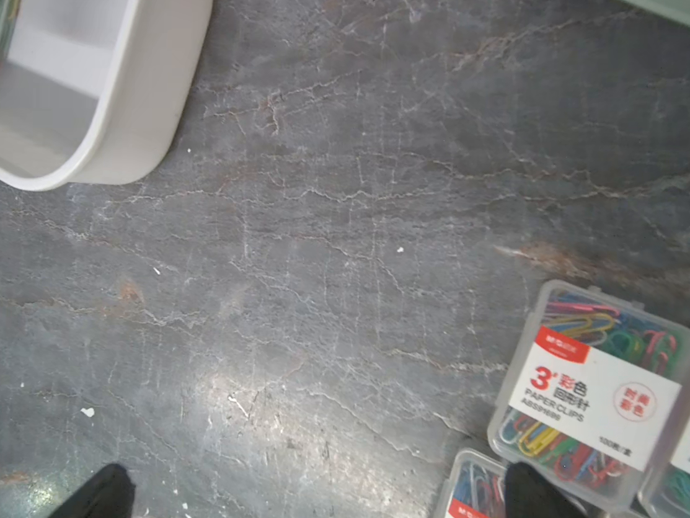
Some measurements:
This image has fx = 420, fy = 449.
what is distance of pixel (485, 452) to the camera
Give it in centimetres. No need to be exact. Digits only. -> 20
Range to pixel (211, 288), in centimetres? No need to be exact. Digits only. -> 24
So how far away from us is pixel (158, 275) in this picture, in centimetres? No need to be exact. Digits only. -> 25
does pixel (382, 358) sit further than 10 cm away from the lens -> yes
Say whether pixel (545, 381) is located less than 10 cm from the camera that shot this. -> no
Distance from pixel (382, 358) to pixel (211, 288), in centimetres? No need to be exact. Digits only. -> 11
